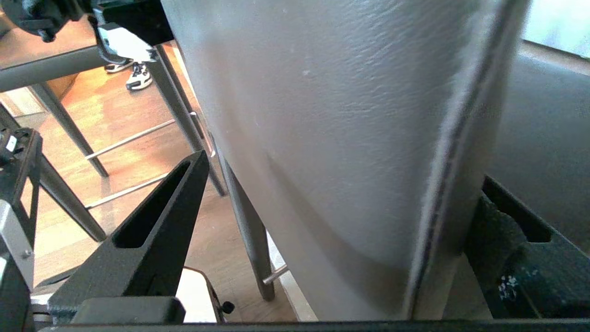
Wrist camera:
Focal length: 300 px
farther target (the spot at pixel (101, 178), the spot at pixel (243, 297)): spot at pixel (101, 178)
Euclidean the spot at pixel (52, 242)–the spot at pixel (146, 96) (feet): 3.1
spatial distance the spot at pixel (243, 297) to the spot at pixel (152, 161) (feet): 2.5
distance camera to the spot at pixel (52, 242) (feet): 3.3
deeper object, the spot at pixel (75, 175) vs the spot at pixel (24, 104): spot at pixel (24, 104)
